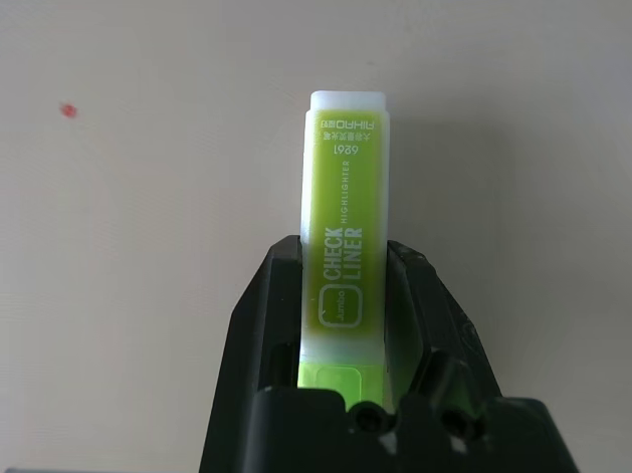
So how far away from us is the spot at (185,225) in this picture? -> 0.135 m
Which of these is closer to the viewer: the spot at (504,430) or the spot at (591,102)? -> the spot at (504,430)
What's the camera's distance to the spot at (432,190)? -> 0.130 m
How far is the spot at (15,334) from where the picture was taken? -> 0.135 m
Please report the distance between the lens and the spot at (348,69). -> 0.135 m
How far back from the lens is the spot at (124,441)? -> 0.130 m
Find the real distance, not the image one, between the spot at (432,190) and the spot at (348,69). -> 0.050 m
